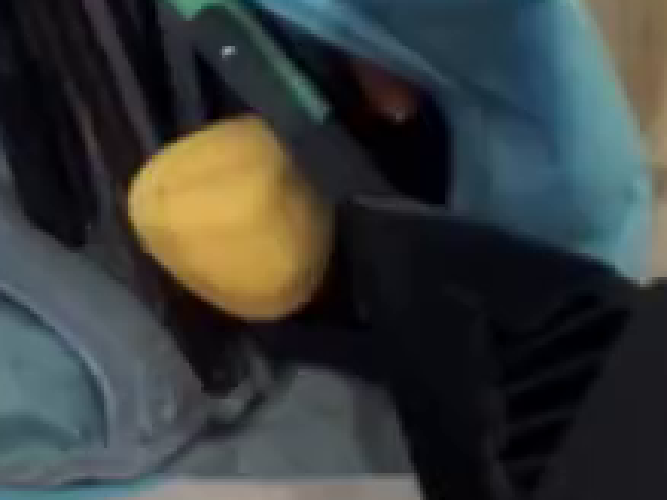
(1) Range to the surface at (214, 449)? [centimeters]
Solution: Around 22.8 centimeters.
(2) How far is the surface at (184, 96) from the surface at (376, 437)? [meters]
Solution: Around 0.082 meters.
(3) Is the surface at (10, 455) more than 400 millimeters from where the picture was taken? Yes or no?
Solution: No.
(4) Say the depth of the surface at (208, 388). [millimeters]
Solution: Around 229 millimeters.
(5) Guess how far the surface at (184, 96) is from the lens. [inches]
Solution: Around 8.5 inches.
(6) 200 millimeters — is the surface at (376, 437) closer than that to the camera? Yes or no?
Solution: No.
